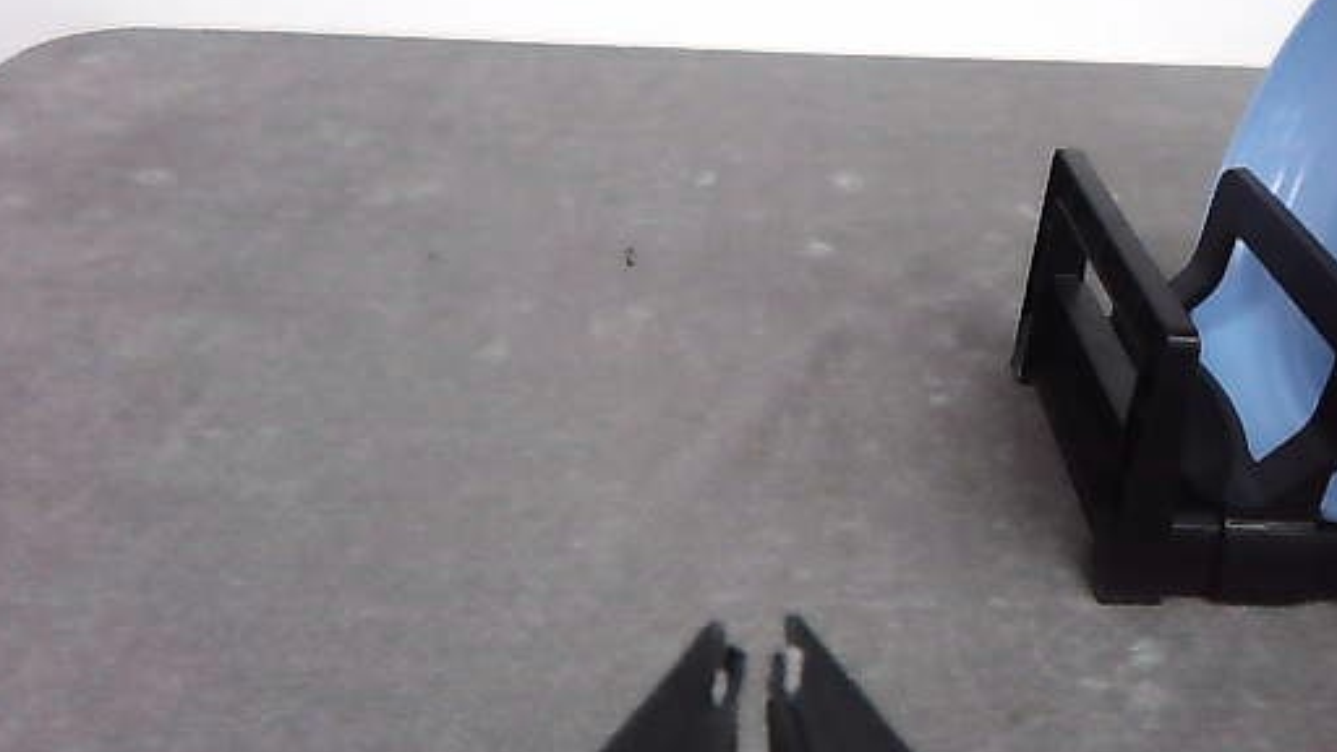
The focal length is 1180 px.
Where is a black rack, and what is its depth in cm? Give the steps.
Location: (1194, 518)
Endpoints: (1282, 602), (1289, 213)
Size in pixels = √((1289 − 1282)² + (602 − 213)²) = 389 px
True size ≈ 10.7 cm
Depth = focal length × true size / size in pixels = 1180 × 10.7 / 389 = 32.5 cm
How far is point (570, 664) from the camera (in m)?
0.284
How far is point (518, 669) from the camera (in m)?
0.281
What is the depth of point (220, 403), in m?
0.373
